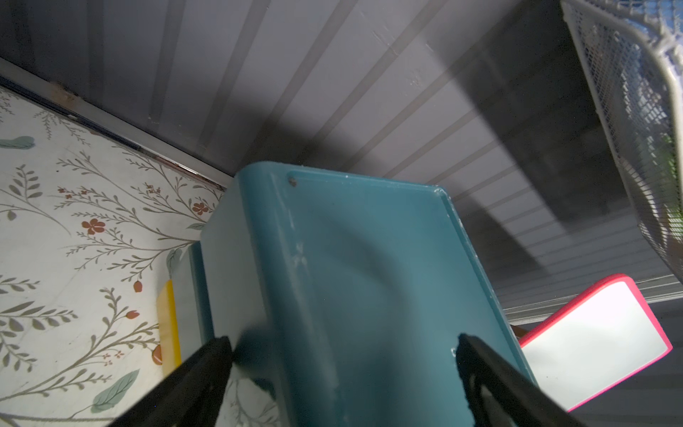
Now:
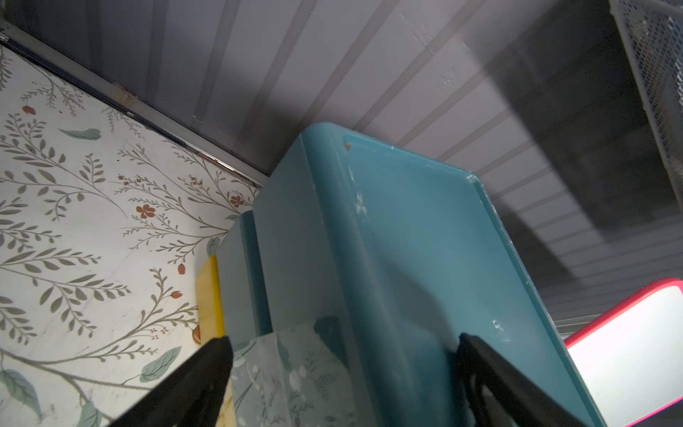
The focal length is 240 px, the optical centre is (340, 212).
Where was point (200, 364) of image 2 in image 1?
on the gripper
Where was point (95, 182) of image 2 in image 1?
[30, 198]
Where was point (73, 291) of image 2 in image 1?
[6, 323]
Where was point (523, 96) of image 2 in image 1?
[487, 97]
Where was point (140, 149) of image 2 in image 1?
[85, 157]
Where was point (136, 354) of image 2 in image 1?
[85, 384]
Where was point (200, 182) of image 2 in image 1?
[157, 189]
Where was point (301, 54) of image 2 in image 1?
[259, 53]
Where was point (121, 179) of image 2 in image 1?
[62, 192]
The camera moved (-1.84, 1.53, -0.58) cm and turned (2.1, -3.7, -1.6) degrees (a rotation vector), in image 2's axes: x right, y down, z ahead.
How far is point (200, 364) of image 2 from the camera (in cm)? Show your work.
In image 1: it moves with the camera, so can't triangulate
Depth by eye ≈ 7.6 cm
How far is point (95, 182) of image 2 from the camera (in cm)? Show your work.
In image 1: (30, 198)
Lens distortion: small
Corrected for the turn = (30, 198) rotated by (-2.1, 3.7, 1.6) degrees = (69, 200)
Disparity in x = 69 - 95 = -26 px
Pixels from centre = 69 - 340 = -271 px
Depth = (focal length * move right - pixels from centre * move ahead) / disparity = (240 * (-1.84) - (-271) * (-0.58)) / (-26) = (-441.6 - 157.18) / (-26) = -598.78 / (-26) = 23.0 cm
